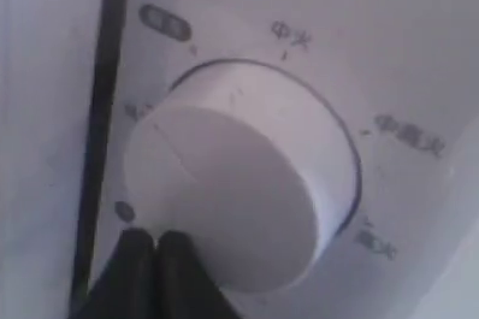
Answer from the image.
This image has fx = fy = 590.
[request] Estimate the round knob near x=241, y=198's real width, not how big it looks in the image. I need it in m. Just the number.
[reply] 0.037
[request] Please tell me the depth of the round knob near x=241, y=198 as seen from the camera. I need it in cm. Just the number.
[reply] 10.3
